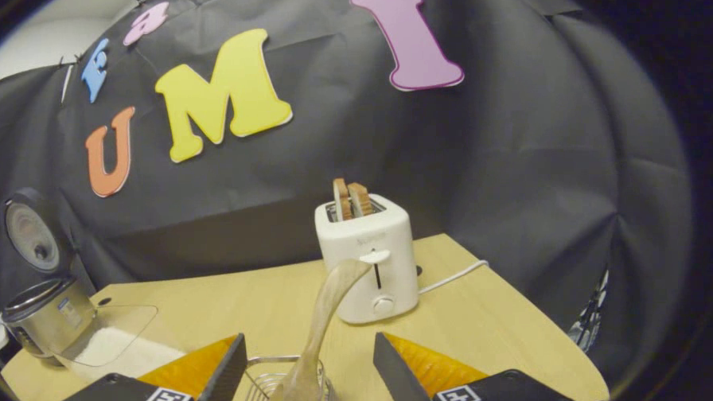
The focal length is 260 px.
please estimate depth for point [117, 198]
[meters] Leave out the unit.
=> 0.581
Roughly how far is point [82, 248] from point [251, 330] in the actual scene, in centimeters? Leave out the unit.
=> 105.9
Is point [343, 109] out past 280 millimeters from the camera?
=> yes
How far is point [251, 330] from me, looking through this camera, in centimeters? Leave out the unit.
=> 34.9
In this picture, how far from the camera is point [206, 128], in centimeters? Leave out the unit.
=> 52.7
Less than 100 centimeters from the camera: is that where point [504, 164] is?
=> yes
